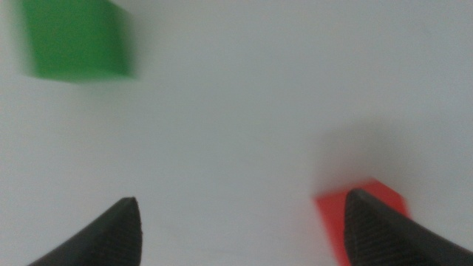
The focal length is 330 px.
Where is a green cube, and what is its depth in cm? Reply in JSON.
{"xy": [75, 38], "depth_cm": 20.1}
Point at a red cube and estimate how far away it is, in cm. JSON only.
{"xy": [334, 212], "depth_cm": 23.3}
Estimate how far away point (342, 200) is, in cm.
24.2
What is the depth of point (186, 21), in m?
0.244
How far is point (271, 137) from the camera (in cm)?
25.0
